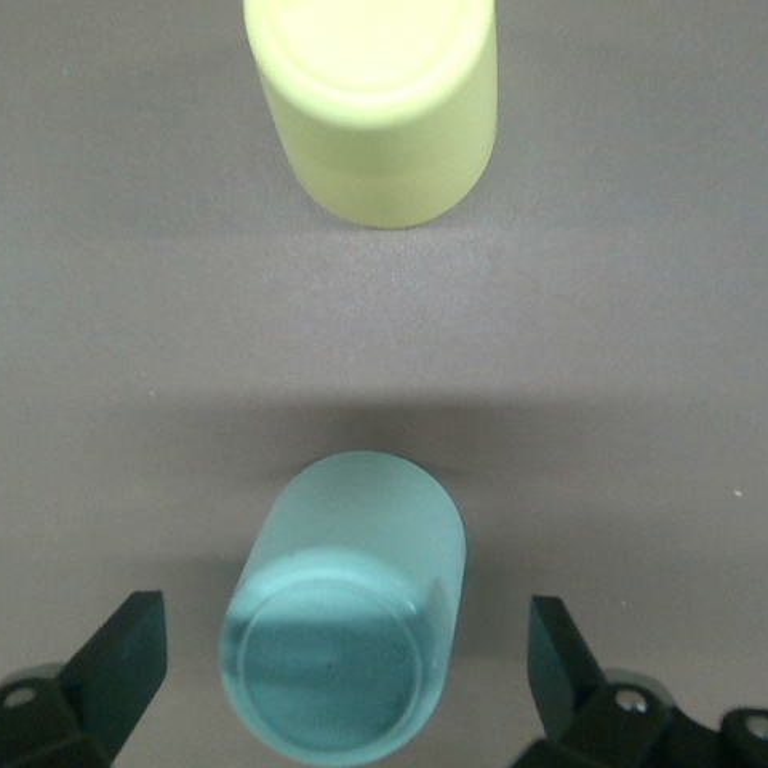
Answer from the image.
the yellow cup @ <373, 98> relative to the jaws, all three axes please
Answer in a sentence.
The move is 0.2 inches to the right, 5.0 inches up and 0.4 inches back.
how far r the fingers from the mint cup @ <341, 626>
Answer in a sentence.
The mint cup @ <341, 626> is 0.8 inches away.
